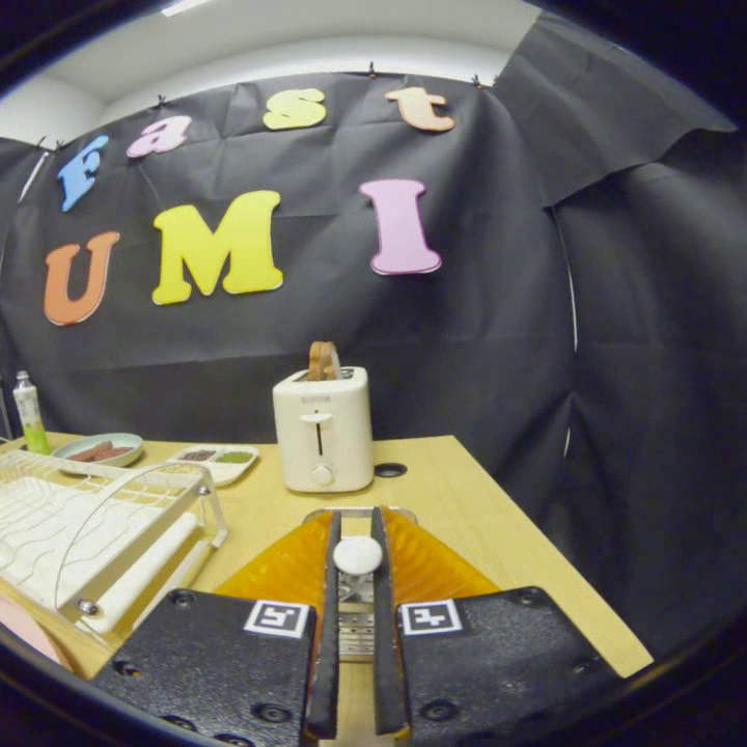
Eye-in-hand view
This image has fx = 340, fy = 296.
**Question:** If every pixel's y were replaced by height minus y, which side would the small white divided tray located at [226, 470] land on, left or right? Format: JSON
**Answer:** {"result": "left"}

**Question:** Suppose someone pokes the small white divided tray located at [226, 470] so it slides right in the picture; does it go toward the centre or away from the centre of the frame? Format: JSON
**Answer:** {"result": "toward the centre"}

